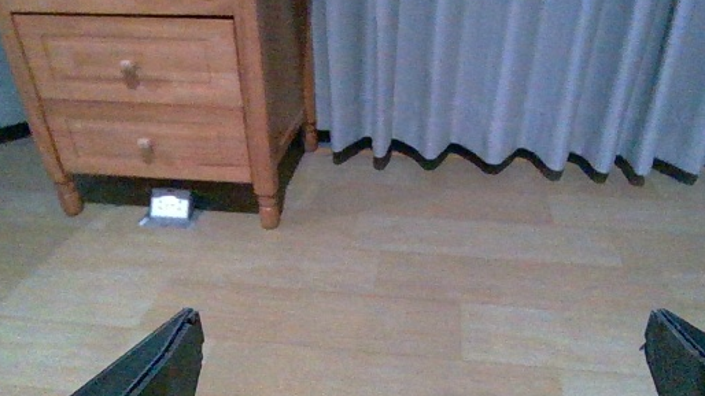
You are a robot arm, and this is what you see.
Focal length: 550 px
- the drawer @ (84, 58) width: 13.9 centimeters.
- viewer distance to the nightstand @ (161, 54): 87.7 centimeters.
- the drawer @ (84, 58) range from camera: 89.2 centimeters.
